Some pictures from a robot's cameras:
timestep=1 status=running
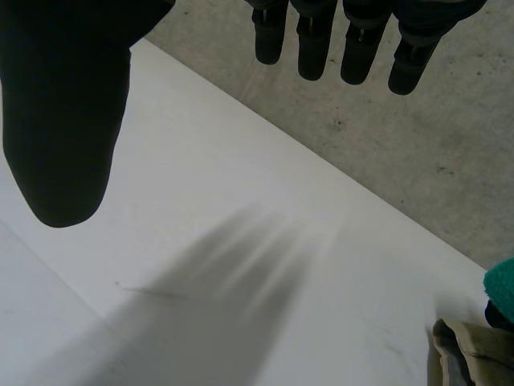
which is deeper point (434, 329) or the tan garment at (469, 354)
point (434, 329)
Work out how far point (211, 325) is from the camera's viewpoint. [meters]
0.213
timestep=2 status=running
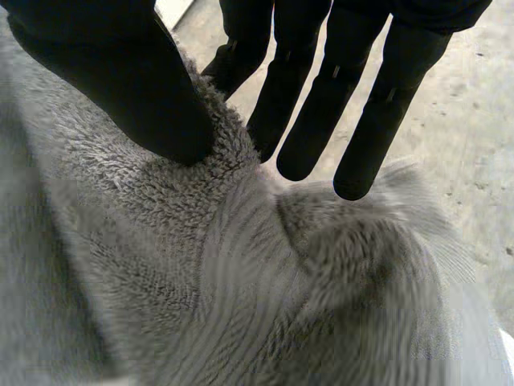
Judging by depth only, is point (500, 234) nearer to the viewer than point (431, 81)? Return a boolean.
true
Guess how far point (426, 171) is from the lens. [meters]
0.568
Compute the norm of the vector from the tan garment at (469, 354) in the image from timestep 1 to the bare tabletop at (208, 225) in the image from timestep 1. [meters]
0.243
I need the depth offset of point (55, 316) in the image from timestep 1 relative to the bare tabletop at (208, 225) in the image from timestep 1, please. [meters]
-0.123
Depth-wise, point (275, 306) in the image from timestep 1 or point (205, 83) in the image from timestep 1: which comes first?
point (275, 306) in the image from timestep 1
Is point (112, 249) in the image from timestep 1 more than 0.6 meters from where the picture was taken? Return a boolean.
false
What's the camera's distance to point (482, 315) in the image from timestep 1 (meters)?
0.411
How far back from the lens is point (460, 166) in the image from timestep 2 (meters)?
0.556
